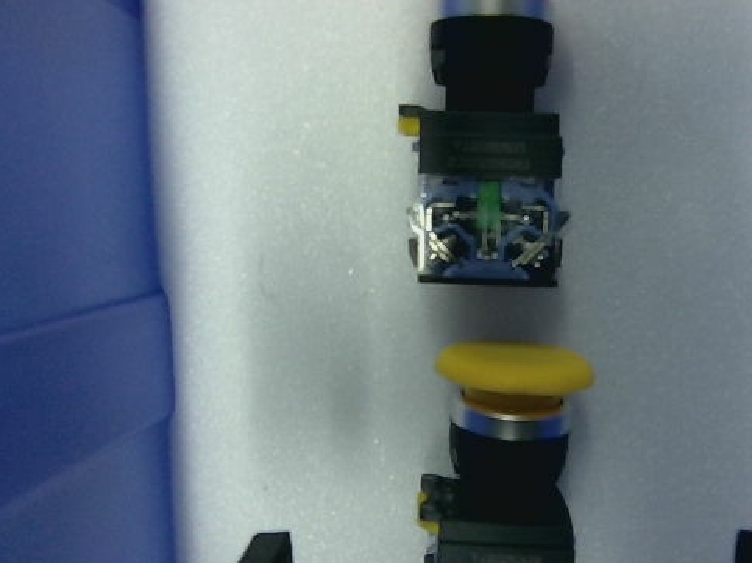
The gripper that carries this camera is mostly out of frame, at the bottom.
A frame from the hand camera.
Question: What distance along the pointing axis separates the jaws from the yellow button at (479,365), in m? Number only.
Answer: 0.015

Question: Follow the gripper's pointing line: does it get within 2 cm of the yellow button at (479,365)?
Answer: No.

